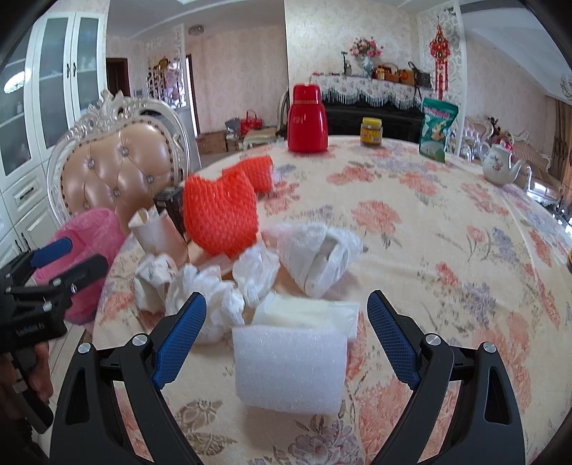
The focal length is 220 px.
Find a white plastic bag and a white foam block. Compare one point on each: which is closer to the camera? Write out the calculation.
White plastic bag: at (255, 272), depth ≈ 20.7 cm
White foam block: at (289, 370), depth ≈ 10.9 cm
Comparison: 10.9 < 20.7
Answer: white foam block
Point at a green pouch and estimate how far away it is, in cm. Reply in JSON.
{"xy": [439, 115], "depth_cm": 57.9}
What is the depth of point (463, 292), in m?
0.208
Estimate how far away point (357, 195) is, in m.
0.425
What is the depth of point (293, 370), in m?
0.109
